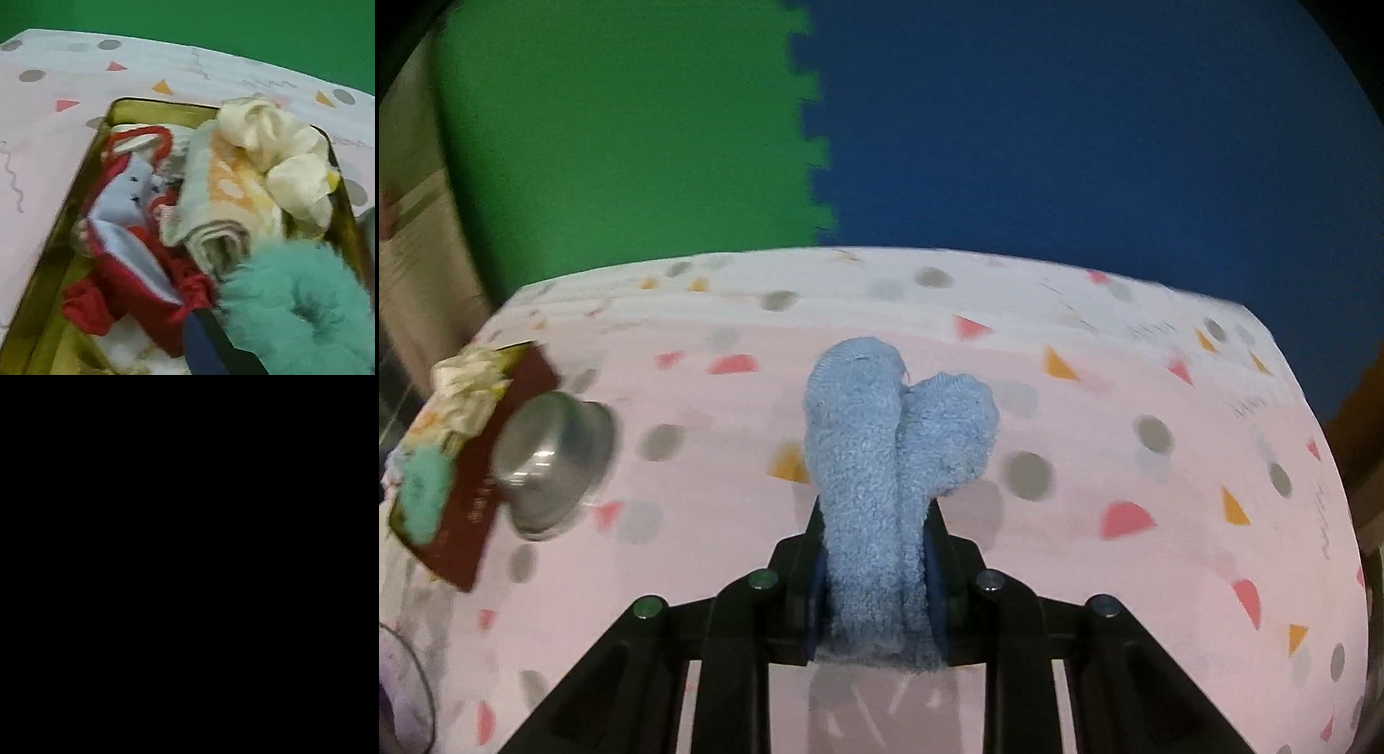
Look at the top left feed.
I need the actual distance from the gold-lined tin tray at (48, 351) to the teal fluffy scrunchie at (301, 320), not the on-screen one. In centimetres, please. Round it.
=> 13 centimetres
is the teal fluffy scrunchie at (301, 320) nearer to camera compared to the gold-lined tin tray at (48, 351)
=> yes
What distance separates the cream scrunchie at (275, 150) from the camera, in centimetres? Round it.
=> 21 centimetres
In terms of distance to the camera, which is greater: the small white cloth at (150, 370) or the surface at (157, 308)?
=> the small white cloth at (150, 370)
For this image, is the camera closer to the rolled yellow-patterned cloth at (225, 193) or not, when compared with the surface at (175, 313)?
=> no
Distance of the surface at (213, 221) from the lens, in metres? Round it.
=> 0.17 metres
